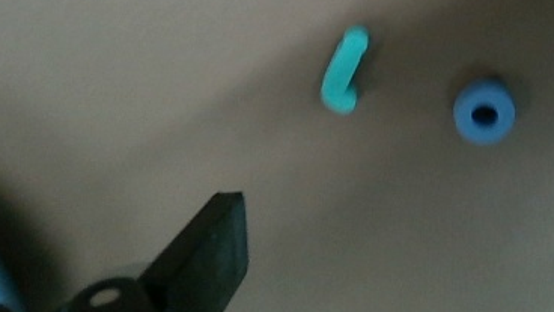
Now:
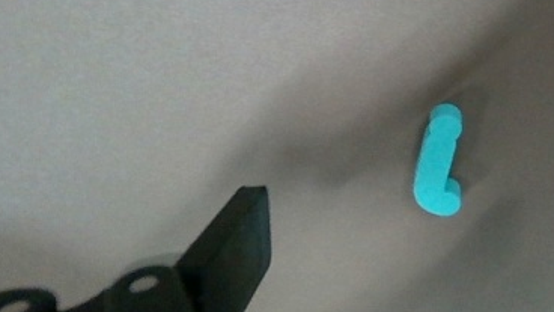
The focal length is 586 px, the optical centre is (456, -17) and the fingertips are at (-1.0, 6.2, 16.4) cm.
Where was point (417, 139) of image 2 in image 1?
[331, 50]
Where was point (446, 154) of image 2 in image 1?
[351, 65]
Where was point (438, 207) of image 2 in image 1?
[338, 105]
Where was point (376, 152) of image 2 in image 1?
[297, 55]
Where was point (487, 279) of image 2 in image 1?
[366, 168]
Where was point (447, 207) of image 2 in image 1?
[345, 106]
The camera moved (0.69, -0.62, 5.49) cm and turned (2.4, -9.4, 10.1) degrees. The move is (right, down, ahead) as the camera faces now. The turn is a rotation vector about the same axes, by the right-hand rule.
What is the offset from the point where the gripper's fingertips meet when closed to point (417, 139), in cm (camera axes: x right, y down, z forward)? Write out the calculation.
Match in image 1: (331, 50)
Lens distortion: small
With the camera's turn undone = (331, 50) rotated by (-2.4, 9.4, -10.1) degrees = (444, 86)
Disparity in y = 86 - 139 = -53 px
Pixels from centre = 86 - (-17) = 103 px
Depth = (focal length × move down - pixels from centre × move ahead) / disparity = (586 × (-0.62) - 103 × 5.49) / (-53) = (-363.32 - 565.47) / (-53) = -928.79 / (-53) = 17.5 cm
Right of the camera = (x - centre x) × depth / focal length = (417 - 456) × 17.5 / 586 = -1.2 cm
Down from the camera = (y - centre y) × depth / focal length = (139 - (-17)) × 17.5 / 586 = 4.7 cm
Offset = (right, down, depth) - fingertips = (-1.2, 4.7, 17.5) - (-1.0, 6.2, 16.4) = (-0.2, -1.5, 1.1) cm
Between the fingers? maybe
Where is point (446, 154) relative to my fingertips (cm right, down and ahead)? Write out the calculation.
Match in image 1: (351, 65)
Lens distortion: small
With the camera's turn undone = (351, 65) rotated by (-2.4, 9.4, -10.1) degrees = (465, 97)
Disparity in y = 97 - 154 = -57 px
Pixels from centre = 97 - (-17) = 114 px
Depth = (focal length × move down - pixels from centre × move ahead) / disparity = (586 × (-0.62) - 114 × 5.49) / (-57) = (-363.32 - 625.86) / (-57) = -989.18 / (-57) = 17.4 cm
Right of the camera = (x - centre x) × depth / focal length = (446 - 456) × 17.4 / 586 = -0.3 cm
Down from the camera = (y - centre y) × depth / focal length = (154 - (-17)) × 17.4 / 586 = 5.1 cm
Offset = (right, down, depth) - fingertips = (-0.3, 5.1, 17.4) - (-1.0, 6.2, 16.4) = (0.7, -1.1, 1.0) cm
Between the fingers? maybe
